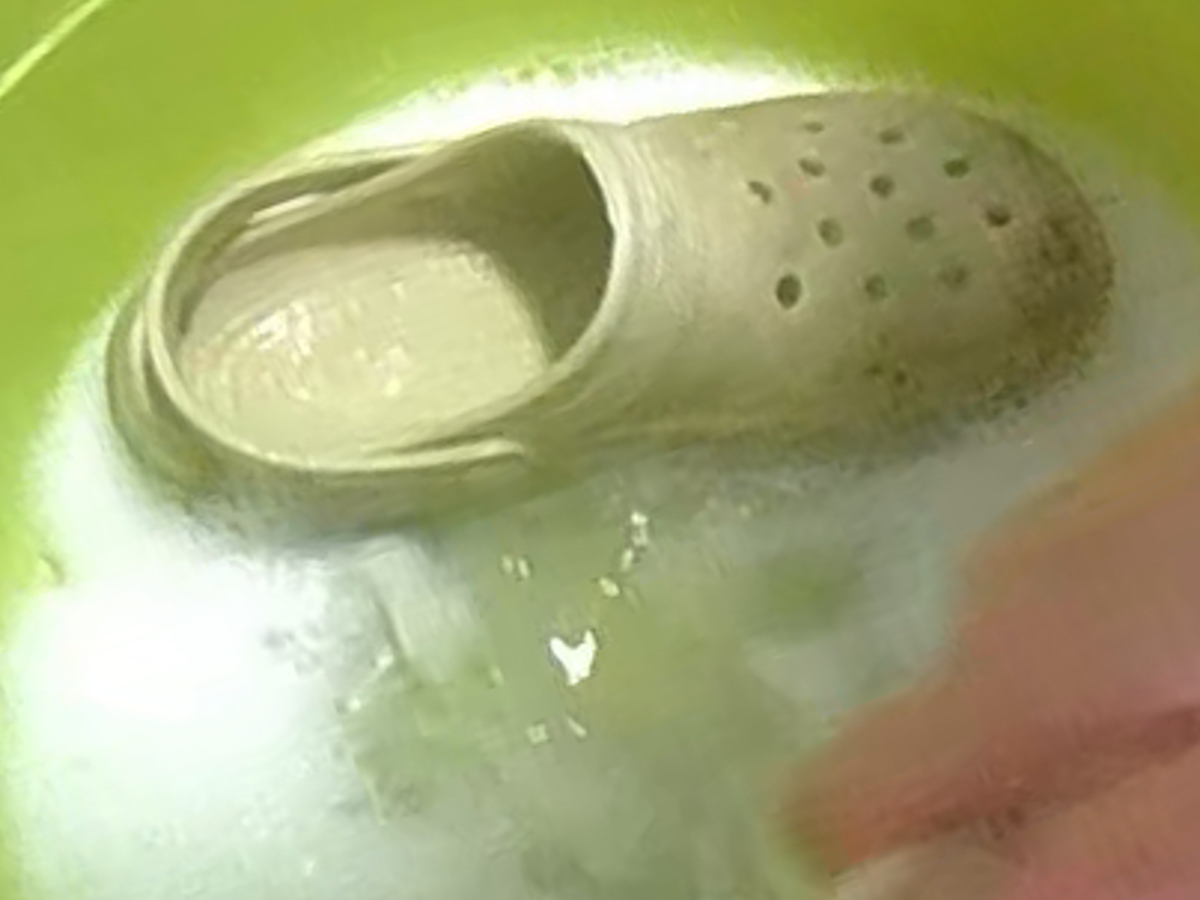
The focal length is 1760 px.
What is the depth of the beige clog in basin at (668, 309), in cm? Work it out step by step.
Edges: (107, 385), (1104, 227)
Real span: about 26.4 cm
Span in pixels = sqrt((1104 - 107)^2 + (385 - 227)^2) = 1009 px
Depth = focal length * real span / span in pixels = 1760 * 26.4 / 1009 = 46.0 cm
